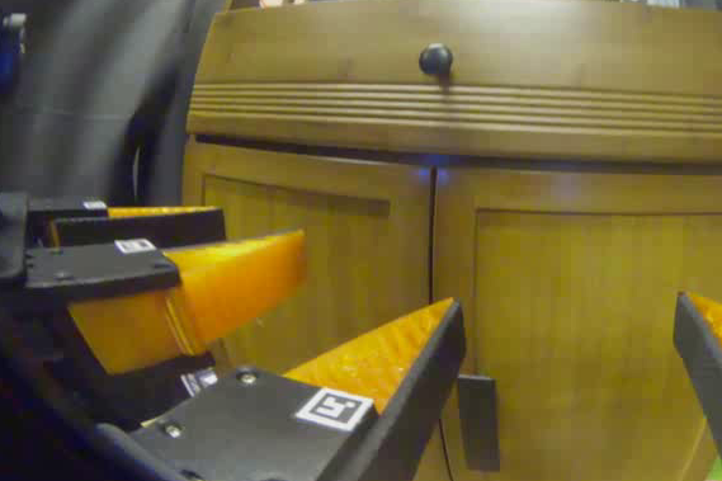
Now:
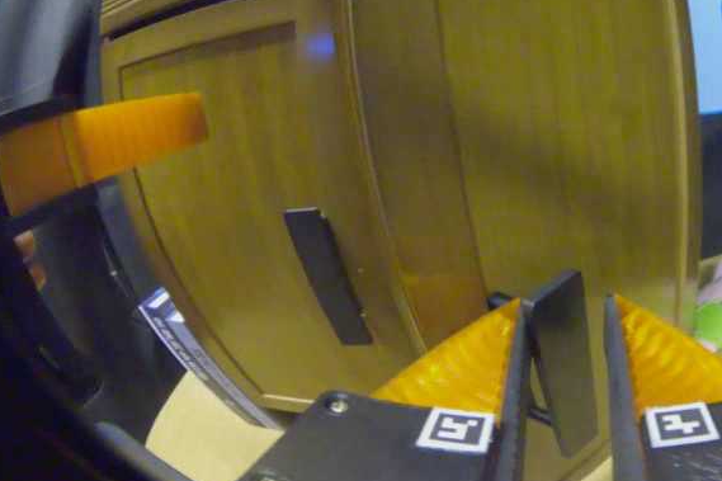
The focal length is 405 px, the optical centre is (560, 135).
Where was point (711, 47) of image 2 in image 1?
out of view
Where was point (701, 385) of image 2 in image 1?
on the gripper
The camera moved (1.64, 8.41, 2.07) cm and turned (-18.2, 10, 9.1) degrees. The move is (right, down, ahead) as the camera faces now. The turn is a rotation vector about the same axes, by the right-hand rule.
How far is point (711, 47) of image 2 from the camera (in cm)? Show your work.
Match in image 1: out of view, so can't triangulate
Depth ≈ 72.0 cm
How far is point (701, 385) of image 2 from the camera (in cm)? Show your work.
Match in image 1: it moves with the camera, so can't triangulate
Depth ≈ 8.0 cm
